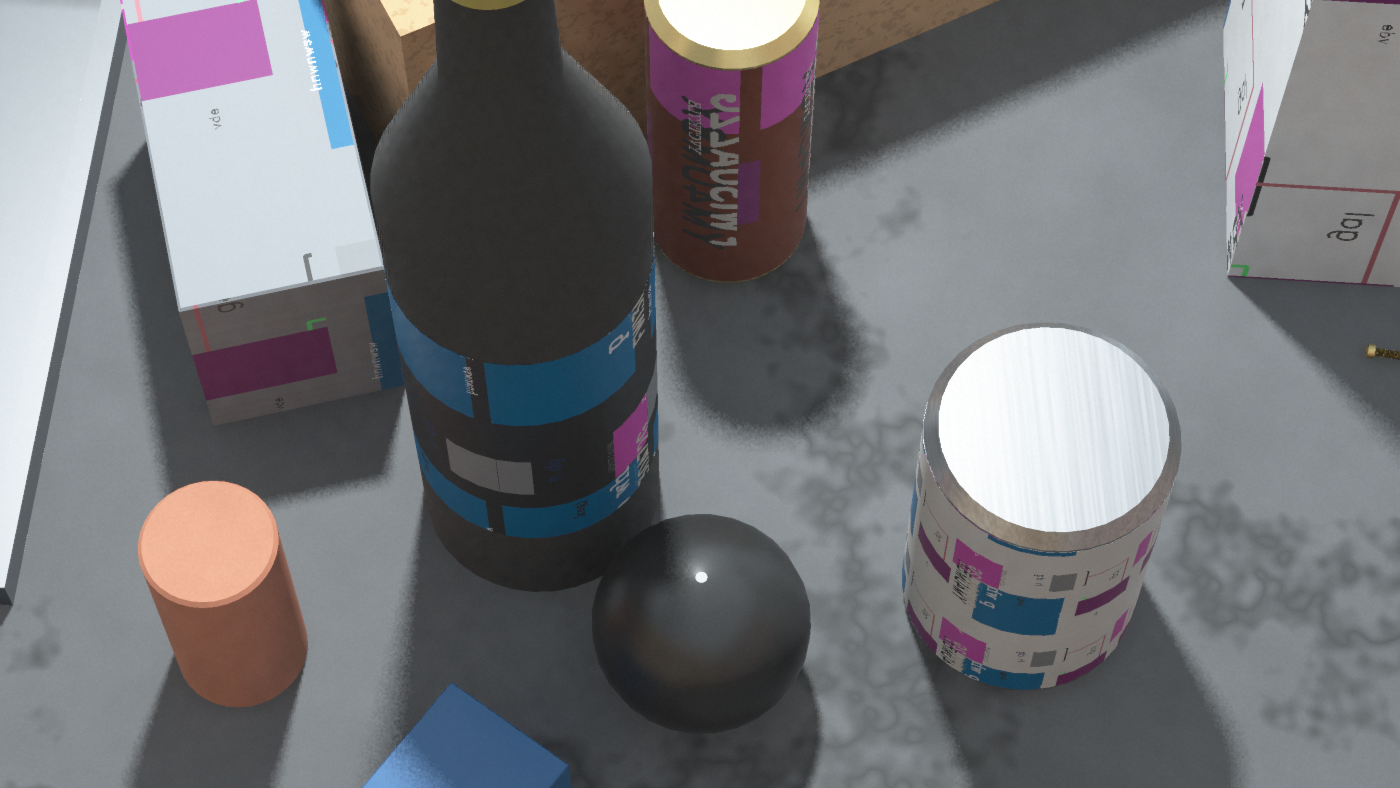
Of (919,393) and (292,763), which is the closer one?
(292,763)

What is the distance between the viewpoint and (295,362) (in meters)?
0.958

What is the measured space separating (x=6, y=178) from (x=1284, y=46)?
1.409 ft

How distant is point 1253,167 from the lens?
96.4cm

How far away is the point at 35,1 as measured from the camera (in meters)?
1.057

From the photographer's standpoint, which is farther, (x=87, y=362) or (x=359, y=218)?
(x=87, y=362)

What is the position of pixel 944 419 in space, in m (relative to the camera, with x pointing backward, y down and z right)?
(-0.859, 0.007, 0.070)

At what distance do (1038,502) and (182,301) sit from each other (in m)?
0.269

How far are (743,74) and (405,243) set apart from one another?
0.148 meters

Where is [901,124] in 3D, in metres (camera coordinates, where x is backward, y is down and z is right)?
(-1.037, -0.093, 0.070)

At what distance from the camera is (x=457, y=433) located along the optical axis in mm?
868

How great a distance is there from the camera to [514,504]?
89.8 cm

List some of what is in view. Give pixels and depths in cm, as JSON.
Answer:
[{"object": "cylinder", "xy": [224, 592], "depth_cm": 86.8}, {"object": "ball", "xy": [701, 623], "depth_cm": 87.9}]

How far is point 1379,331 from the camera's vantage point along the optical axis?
999 mm

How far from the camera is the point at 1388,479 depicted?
0.973m

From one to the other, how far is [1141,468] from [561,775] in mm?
191

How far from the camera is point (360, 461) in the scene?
97.5cm

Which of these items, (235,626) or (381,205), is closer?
(381,205)
